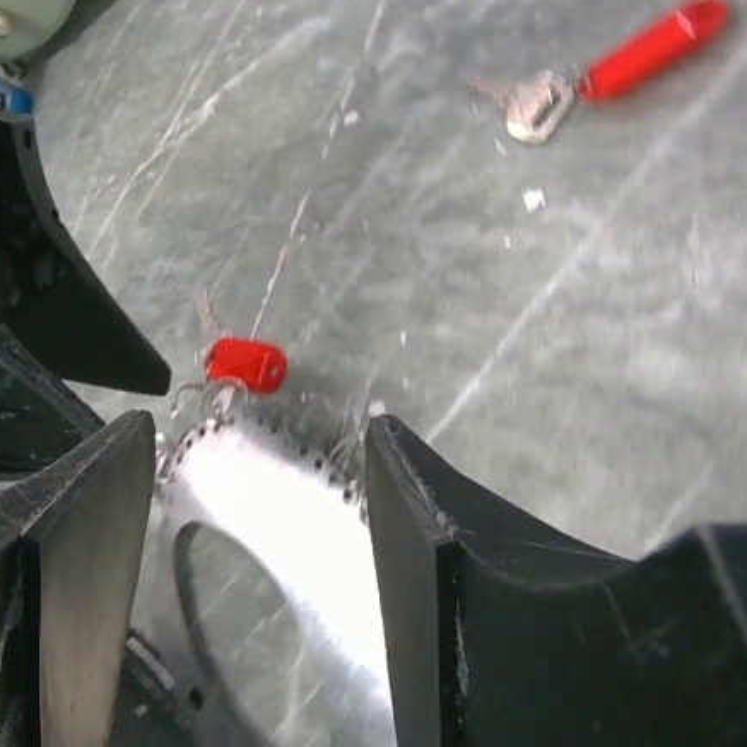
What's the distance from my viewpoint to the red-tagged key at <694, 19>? 9.2 inches
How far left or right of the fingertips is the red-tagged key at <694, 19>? right 5.3 inches
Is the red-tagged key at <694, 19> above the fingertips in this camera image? yes
